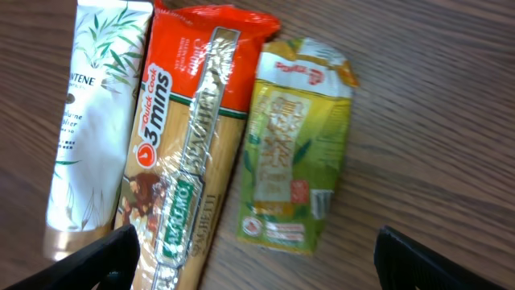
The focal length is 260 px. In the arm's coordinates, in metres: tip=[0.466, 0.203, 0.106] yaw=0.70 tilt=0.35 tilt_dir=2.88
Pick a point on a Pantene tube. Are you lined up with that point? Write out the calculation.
Pantene tube: at (111, 21)
Going straight down, the gripper lands at: (278, 184)
Error right in the image ≈ -0.126 m
Error up in the image ≈ 0.108 m
Image right, in the arm's axes = (cos(yaw), sin(yaw)) = (cos(0.70), sin(0.70)) = (0.765, 0.644)
Image up, in the arm's axes = (-sin(yaw), cos(yaw)) = (-0.644, 0.765)
Move = error right × image right + error up × image up = -0.126 × (0.765, 0.644) + 0.108 × (-0.644, 0.765) = (-0.166, 0.001) m
Target = tip + move = (0.466, 0.203) + (-0.166, 0.001) = (0.300, 0.204) m
Distance to move = √((-0.166)² + 0.001²) = 0.166 m
Lined up (within 0.02 m)? 0.166 ≥ 0.02, so no
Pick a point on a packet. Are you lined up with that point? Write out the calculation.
Packet: at (298, 128)
Going straight down, the gripper lands at: (278, 184)
Error right in the image ≈ 0.011 m
Error up in the image ≈ 0.035 m
Image right, in the arm's axes = (cos(yaw), sin(yaw)) = (cos(0.70), sin(0.70)) = (0.765, 0.644)
Image up, in the arm's axes = (-sin(yaw), cos(yaw)) = (-0.644, 0.765)
Move = error right × image right + error up × image up = 0.011 × (0.765, 0.644) + 0.035 × (-0.644, 0.765) = (-0.014, 0.034) m
Target = tip + move = (0.466, 0.203) + (-0.014, 0.034) = (0.452, 0.237) m
Distance to move = √((-0.014)² + 0.034²) = 0.037 m
Lined up (within 0.02 m)? 0.037 ≥ 0.02, so no
